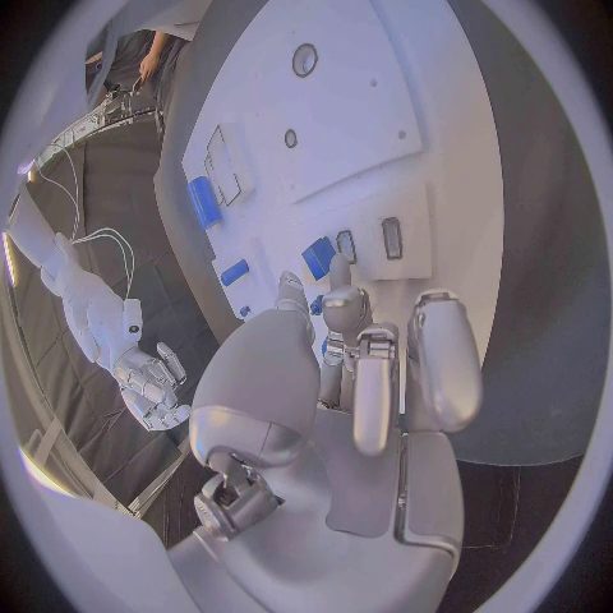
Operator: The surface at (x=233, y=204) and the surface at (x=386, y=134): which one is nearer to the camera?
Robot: The surface at (x=386, y=134).
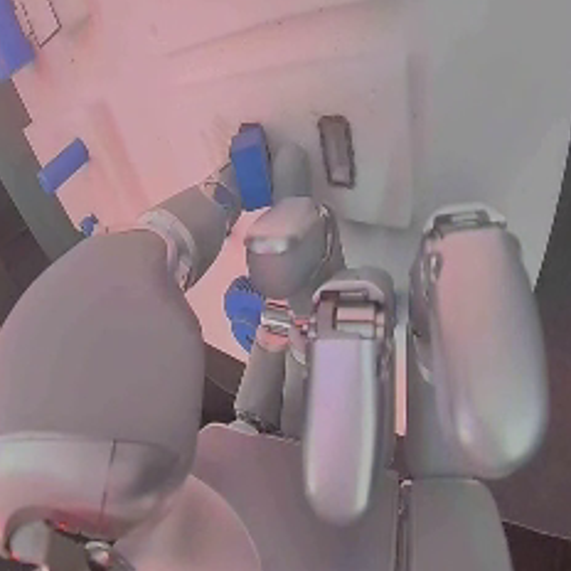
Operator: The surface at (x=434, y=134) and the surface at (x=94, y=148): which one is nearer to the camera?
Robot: The surface at (x=434, y=134).
